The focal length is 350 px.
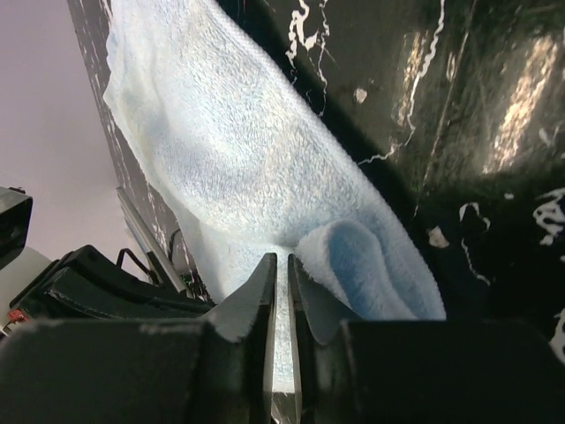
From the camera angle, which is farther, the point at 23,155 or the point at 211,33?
the point at 23,155

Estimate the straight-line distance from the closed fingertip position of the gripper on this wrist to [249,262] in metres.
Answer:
0.04

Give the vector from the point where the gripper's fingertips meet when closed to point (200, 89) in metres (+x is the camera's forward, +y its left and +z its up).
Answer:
(0.014, 0.039, 0.079)

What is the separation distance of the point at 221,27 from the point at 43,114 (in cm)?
56.5

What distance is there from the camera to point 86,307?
7.63 inches

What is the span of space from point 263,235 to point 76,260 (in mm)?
135

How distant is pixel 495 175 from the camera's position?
8.1 cm

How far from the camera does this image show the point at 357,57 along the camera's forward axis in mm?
102

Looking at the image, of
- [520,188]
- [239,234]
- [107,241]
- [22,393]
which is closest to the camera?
[22,393]

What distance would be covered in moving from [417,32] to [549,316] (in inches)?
2.98

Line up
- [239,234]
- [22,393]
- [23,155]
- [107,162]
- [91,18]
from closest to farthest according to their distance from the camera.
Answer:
[22,393]
[239,234]
[91,18]
[23,155]
[107,162]

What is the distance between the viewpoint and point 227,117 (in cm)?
15.4

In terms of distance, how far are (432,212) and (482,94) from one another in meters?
0.03

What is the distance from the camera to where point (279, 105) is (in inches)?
5.07

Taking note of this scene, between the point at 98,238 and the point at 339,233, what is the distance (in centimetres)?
73.2

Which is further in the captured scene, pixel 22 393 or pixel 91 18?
pixel 91 18

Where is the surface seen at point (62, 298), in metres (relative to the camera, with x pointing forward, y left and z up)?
(0.188, 0.123, -0.045)

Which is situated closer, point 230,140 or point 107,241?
point 230,140

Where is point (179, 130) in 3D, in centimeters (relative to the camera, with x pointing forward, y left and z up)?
(19.8, 6.1, 4.9)

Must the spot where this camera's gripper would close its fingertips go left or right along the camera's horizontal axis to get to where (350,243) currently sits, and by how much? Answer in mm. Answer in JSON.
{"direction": "right", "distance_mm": 23}

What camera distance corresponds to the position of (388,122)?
0.10 metres

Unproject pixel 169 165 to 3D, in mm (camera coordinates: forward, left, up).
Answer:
(204, 69, 30)

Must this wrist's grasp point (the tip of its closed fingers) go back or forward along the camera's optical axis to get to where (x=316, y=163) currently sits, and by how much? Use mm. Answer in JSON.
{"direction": "back", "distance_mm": 29}

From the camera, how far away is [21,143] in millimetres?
563

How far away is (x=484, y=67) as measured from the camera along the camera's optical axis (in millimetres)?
75

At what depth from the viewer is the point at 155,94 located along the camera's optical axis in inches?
8.74

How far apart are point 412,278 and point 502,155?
0.143 ft
